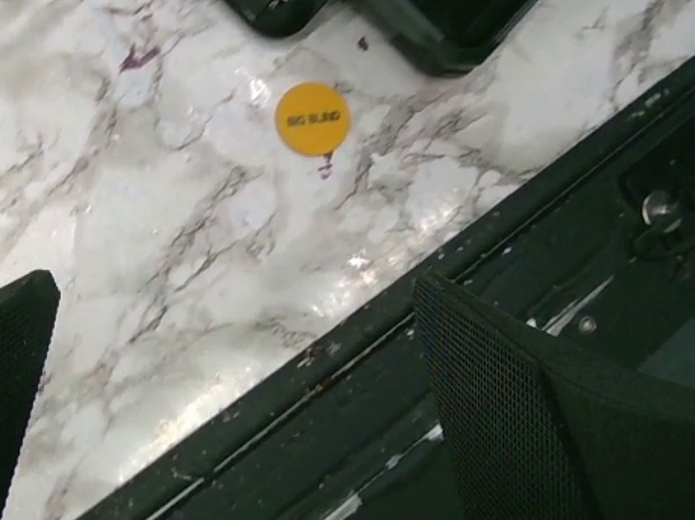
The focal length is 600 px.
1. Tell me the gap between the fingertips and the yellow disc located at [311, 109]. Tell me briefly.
Around 25.0 cm, I'd say.
